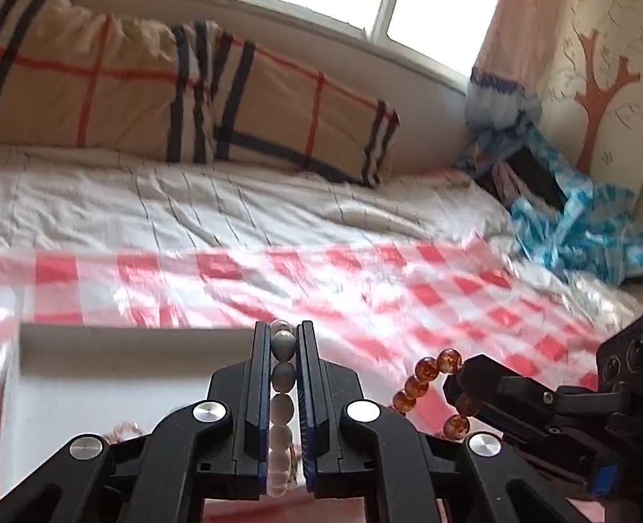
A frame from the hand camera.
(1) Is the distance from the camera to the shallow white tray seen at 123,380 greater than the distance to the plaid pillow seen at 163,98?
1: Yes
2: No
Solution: 2
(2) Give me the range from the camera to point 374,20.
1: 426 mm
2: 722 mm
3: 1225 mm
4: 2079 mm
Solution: 3
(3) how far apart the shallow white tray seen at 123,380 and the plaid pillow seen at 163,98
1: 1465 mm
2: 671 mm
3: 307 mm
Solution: 2
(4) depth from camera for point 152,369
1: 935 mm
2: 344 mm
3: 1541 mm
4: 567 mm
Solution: 2
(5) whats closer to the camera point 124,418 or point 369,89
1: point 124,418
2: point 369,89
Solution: 1
